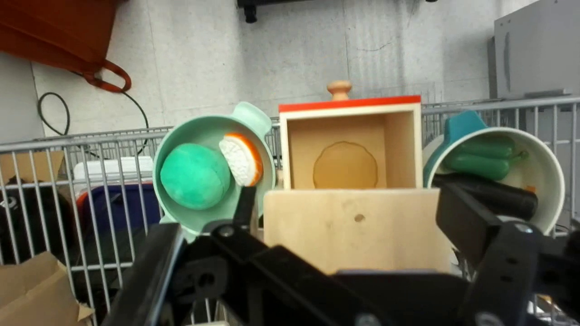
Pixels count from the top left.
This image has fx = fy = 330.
Q1. pos of the mint-green plush ball relative to cam, x right, y down, z forward, in inches
A1. (-3.4, 0.2, 11.9)

